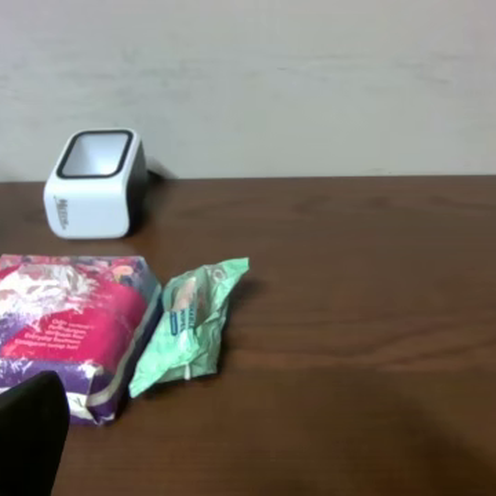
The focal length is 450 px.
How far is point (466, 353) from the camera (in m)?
0.324
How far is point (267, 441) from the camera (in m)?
0.269
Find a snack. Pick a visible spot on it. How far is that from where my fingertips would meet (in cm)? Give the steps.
Where the fingertips would meet: at (283, 410), depth: about 9.5 cm
Snack: at (182, 350), depth: about 28.3 cm
Ahead = object depth - fingertip depth = 28.3 - 9.5 = 18.8 cm
Right of the fingertips: about -6.4 cm
Down from the fingertips: about 3.1 cm
Distance = sqrt(ahead^2 + right^2 + down^2) = sqrt(18.8^2 + (-6.4)^2 + 3.1^2) = 20.1 cm
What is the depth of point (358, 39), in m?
0.513
